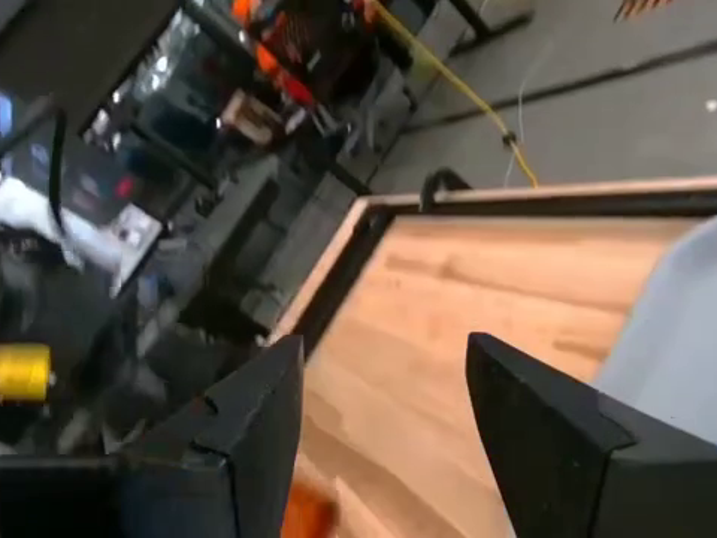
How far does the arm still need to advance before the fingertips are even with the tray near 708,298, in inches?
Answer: Approx. 9.0 in.
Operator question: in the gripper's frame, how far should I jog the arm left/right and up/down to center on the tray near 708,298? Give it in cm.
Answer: Go 25.8 cm to the right and 8.9 cm down.
